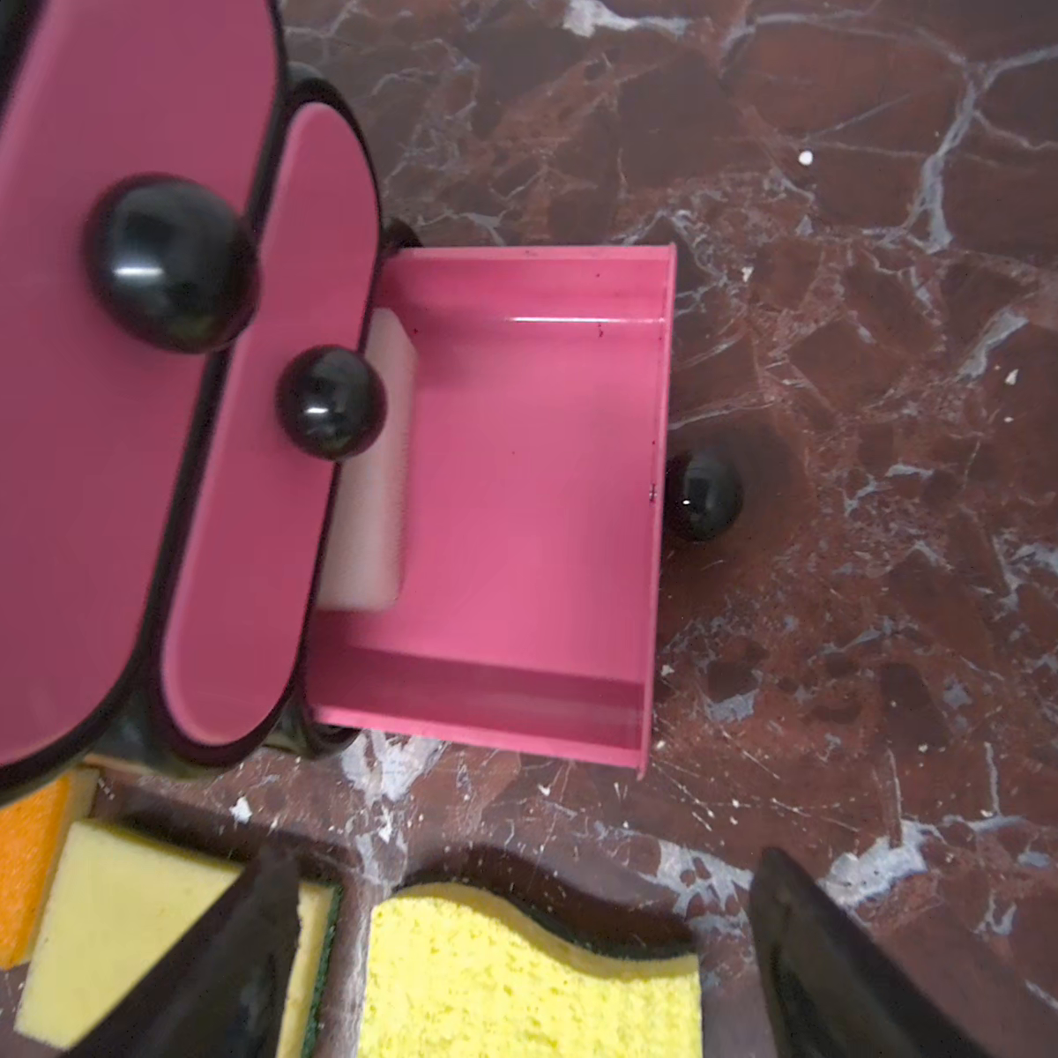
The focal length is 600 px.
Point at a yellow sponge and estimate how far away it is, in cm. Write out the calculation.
Pixel: (480, 986)
Edge pixels: (367, 970), (697, 970)
Apparent size = 697 - 367 = 330 px
Real size: about 10.9 cm
Distance = focal length * real size / apparent size = 600 * 10.9 / 330 = 19.8 cm
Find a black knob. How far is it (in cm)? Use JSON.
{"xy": [168, 244], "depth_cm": 10.8}
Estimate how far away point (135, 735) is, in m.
0.135
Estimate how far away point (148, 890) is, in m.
0.228
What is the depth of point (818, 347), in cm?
23.7
